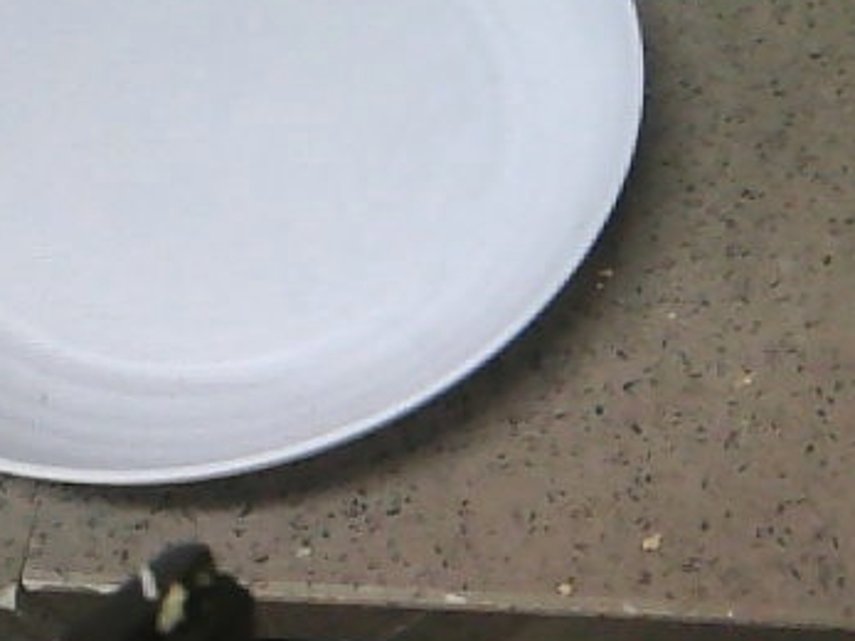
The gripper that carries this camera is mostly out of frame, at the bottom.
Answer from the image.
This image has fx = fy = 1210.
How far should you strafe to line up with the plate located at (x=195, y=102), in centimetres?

Should be 10.4 cm left.

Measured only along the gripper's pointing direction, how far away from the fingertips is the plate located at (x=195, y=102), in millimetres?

233 mm more.

